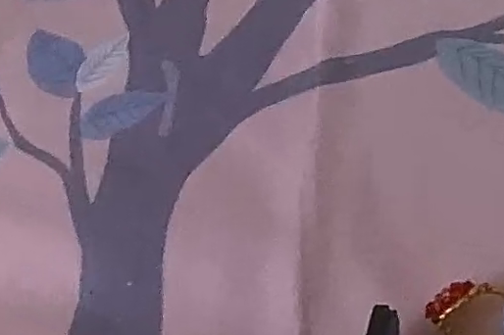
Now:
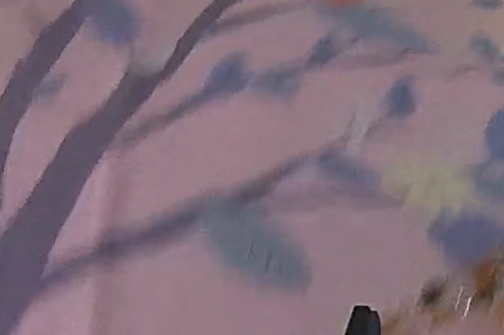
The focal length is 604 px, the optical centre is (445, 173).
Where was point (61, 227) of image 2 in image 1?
[278, 49]
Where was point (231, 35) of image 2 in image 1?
out of view
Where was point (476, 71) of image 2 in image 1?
out of view
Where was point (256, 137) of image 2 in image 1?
out of view
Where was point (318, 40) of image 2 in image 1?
out of view
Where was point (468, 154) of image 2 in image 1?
out of view
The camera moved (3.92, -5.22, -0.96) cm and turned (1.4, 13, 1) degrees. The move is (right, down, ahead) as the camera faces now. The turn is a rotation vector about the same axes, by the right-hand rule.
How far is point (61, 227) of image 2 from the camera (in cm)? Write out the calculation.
In image 1: (278, 49)
Lens distortion: too large to triangulate
Depth ≈ 17.8 cm
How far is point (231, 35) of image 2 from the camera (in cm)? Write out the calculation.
In image 1: out of view, so can't triangulate
Depth ≈ 27.0 cm
